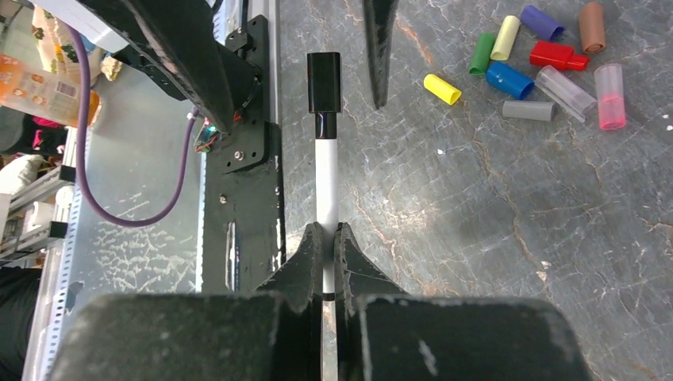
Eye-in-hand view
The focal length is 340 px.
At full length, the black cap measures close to 2.3 centimetres.
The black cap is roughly 1.3 centimetres across.
